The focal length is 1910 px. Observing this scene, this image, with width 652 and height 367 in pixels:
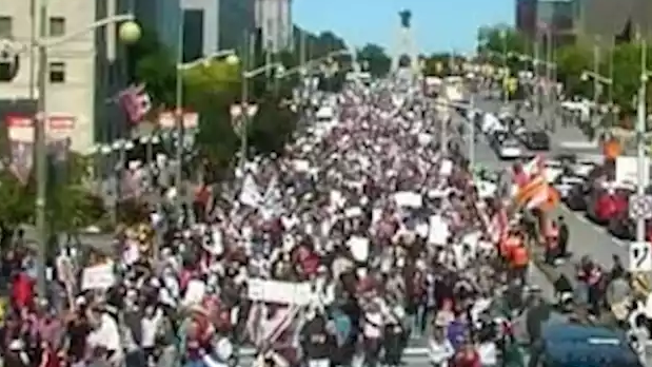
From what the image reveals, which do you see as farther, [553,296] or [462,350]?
[553,296]

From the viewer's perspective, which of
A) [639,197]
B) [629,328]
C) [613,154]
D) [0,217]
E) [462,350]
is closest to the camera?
[462,350]

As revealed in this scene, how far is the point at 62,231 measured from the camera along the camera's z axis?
51.0m

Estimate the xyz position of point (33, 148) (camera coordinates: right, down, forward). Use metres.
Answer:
(-6.11, -0.73, 40.47)

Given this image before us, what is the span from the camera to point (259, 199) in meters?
63.1

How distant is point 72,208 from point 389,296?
1634cm

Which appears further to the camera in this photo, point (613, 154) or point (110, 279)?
point (613, 154)

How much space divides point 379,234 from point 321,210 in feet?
34.8

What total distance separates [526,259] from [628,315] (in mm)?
9062

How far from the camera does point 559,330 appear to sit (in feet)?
85.2

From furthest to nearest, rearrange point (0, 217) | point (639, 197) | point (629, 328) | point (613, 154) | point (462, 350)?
point (613, 154) > point (0, 217) > point (639, 197) > point (629, 328) > point (462, 350)

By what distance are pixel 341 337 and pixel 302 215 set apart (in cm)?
2775

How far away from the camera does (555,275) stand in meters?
49.0

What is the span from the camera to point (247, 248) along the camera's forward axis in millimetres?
46834

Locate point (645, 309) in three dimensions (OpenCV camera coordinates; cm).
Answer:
(608, 240, 3618)

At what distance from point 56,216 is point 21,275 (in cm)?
1219

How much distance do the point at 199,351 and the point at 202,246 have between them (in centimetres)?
1887

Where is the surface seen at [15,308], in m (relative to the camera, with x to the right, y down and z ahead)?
(-5.41, 2.18, 33.74)

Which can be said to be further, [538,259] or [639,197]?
[538,259]

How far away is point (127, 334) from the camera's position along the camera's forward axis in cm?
2872

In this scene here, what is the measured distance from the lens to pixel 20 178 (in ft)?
135

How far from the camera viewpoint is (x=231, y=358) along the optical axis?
1054 inches

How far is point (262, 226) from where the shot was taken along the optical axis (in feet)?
173
